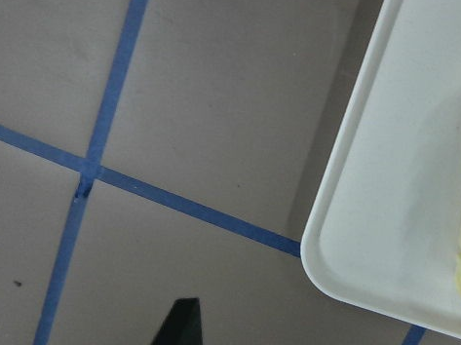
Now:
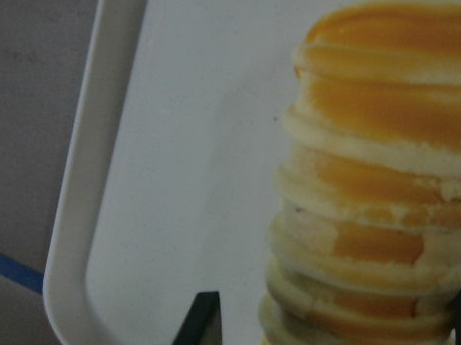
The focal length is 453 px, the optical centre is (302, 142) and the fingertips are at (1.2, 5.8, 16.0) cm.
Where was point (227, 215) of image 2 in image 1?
[424, 191]
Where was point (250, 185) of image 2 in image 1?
[440, 170]
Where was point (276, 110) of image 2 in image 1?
[458, 122]
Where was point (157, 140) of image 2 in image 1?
[379, 144]
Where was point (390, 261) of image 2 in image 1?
out of view
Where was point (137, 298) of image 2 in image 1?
[356, 249]
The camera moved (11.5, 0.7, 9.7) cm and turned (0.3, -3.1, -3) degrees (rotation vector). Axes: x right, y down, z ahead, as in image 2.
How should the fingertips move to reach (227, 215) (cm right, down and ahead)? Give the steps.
In image 1: (424, 191)
Lens distortion: small
Without the rotation = (424, 191) rotated by (-0.3, 3.1, 3) degrees = (448, 201)
Parallax in x = 448 - 227 = 221 px
Pixels from centre = 448 - 302 = 146 px
Depth = (focal length * move right - pixels from centre * move ahead) / parallax = (453 * 11.5 - 146 * 9.7) / 221 = (5209.5 - 1416.2) / 221 = 3793.3 / 221 = 17.2 cm
Right of the camera = (x - centre x) * depth / focal length = (227 - 302) * 17.2 / 453 = -2.8 cm
Down from the camera = (y - centre y) * depth / focal length = (215 - 142) * 17.2 / 453 = 2.8 cm
From the fingertips = (right, down, depth) - fingertips = (-2.8, 2.8, 17.2) - (1.2, 5.8, 16.0) = (-4.0, -3.0, 1.2) cm
Between the fingers? no
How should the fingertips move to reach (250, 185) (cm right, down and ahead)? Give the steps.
In image 1: (440, 170)
Lens distortion: small
Without the rotation = (440, 170) rotated by (-0.3, 3.1, 3) degrees = (466, 181)
Parallax in x = 466 - 250 = 216 px
Pixels from centre = 466 - 302 = 164 px
Depth = (focal length * move right - pixels from centre * move ahead) / parallax = (453 * 11.5 - 164 * 9.7) / 216 = (5209.5 - 1590.8) / 216 = 3618.7 / 216 = 16.8 cm
Right of the camera = (x - centre x) * depth / focal length = (250 - 302) * 16.8 / 453 = -1.9 cm
Down from the camera = (y - centre y) * depth / focal length = (185 - 142) * 16.8 / 453 = 1.6 cm
From the fingertips = (right, down, depth) - fingertips = (-1.9, 1.6, 16.8) - (1.2, 5.8, 16.0) = (-3.1, -4.2, 0.8) cm
Between the fingers? no
